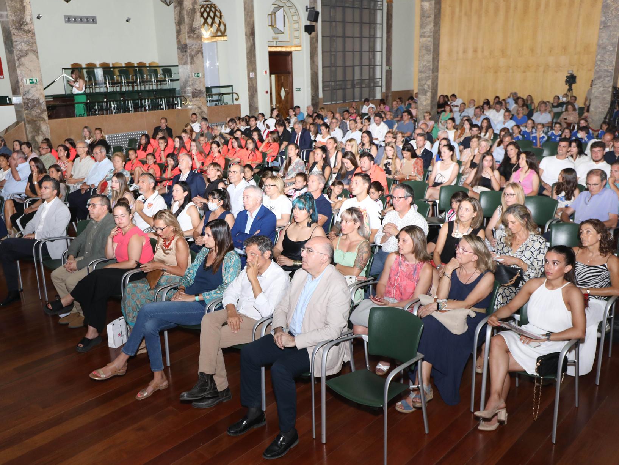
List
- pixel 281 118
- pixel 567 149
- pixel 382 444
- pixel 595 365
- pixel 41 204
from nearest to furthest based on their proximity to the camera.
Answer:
pixel 382 444, pixel 595 365, pixel 41 204, pixel 567 149, pixel 281 118

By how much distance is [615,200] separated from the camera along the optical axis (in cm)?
536

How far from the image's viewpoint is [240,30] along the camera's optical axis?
16.2 metres

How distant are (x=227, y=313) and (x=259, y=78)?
14.2m

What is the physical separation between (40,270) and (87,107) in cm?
833

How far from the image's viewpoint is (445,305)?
357 cm

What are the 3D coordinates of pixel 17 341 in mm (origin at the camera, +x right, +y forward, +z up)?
(-2495, 4609, -933)

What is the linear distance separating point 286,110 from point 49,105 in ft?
26.5

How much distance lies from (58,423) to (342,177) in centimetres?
454

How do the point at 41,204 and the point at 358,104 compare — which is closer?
the point at 41,204

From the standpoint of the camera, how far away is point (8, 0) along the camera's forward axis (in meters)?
10.1

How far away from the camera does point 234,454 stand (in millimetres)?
3178

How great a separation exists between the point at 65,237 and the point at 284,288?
2744mm

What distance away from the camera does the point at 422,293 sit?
12.6 ft

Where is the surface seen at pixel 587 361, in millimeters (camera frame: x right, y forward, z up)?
(1794, 3592, -831)

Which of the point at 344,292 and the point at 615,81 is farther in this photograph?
the point at 615,81

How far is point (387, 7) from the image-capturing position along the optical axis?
2093cm

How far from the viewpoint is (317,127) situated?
11331 mm

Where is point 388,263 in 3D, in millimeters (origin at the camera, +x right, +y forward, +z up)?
(575, 4018, -224)

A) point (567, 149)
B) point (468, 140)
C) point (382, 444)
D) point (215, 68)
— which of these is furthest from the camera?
point (215, 68)

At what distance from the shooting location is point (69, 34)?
1644 cm

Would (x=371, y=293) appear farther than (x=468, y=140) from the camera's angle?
No

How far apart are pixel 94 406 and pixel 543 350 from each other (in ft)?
9.61
